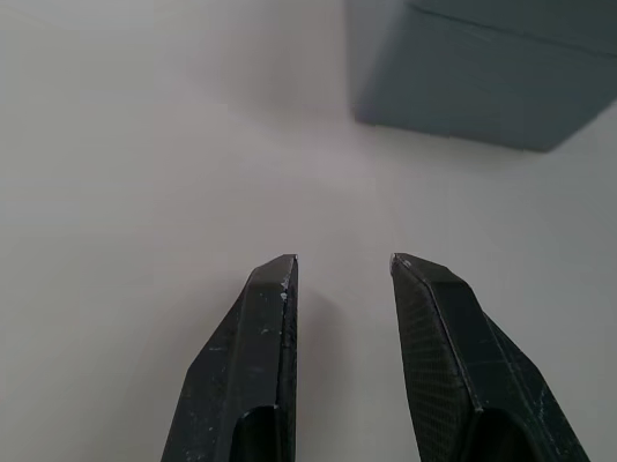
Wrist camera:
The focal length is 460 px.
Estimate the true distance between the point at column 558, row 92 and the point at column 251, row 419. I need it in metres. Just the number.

0.124

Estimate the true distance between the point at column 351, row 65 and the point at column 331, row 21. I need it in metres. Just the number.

0.026

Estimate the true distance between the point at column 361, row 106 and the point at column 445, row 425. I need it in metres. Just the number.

0.100

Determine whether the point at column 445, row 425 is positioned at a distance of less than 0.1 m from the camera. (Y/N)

Y.

